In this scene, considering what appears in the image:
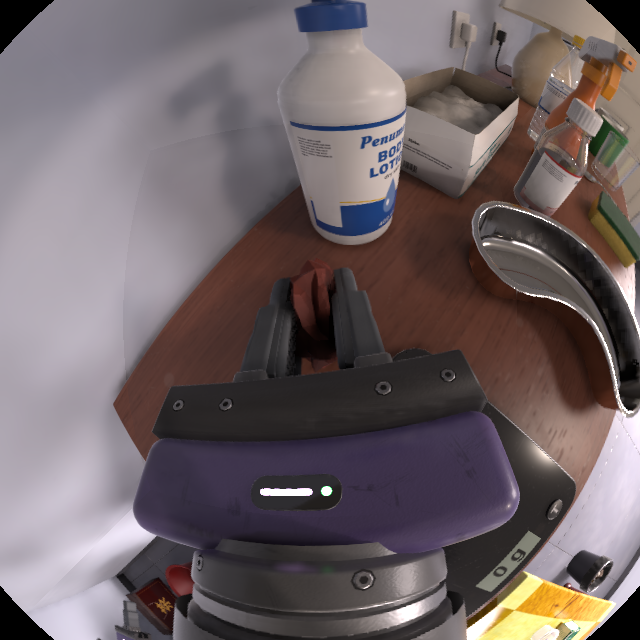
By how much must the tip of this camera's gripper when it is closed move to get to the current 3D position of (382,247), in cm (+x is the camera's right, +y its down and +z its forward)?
(5.3, -4.3, 4.2)

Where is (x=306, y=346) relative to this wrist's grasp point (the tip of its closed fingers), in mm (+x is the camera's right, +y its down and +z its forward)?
(-4, 29, -33)

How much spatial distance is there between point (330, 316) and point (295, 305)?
0.060 feet

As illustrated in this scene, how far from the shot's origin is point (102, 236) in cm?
11.8

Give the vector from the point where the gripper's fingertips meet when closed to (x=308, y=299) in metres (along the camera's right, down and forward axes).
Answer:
(-0.003, 0.007, -0.036)

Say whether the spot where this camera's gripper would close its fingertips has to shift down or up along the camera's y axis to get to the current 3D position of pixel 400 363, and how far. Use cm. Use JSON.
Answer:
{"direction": "down", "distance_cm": 2.9}

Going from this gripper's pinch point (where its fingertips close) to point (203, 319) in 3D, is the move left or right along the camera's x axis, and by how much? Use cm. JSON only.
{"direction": "left", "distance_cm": 9.7}

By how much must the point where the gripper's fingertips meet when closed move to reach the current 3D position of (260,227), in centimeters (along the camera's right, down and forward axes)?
(-5.3, -7.0, 6.6)

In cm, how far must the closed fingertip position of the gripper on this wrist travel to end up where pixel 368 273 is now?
5.8

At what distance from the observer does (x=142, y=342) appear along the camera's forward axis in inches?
8.08

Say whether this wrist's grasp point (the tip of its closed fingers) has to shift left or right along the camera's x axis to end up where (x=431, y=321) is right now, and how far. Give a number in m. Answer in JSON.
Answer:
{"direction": "right", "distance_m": 0.084}

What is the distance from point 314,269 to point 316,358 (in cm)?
4.3

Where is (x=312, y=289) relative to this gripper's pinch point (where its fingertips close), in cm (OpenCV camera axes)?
(-0.1, 0.2, -3.5)

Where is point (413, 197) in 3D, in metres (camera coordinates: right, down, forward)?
(0.089, -0.116, 0.207)

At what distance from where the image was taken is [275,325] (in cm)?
10.9

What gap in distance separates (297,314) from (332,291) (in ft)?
0.145

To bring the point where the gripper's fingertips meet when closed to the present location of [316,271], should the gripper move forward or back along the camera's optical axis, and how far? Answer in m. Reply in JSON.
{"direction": "back", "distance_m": 0.035}

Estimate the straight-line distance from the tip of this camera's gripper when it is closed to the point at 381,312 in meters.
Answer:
0.055

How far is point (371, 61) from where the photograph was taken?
0.071 meters

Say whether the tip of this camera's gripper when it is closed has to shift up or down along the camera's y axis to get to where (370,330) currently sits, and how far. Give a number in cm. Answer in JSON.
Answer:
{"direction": "down", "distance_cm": 2.1}
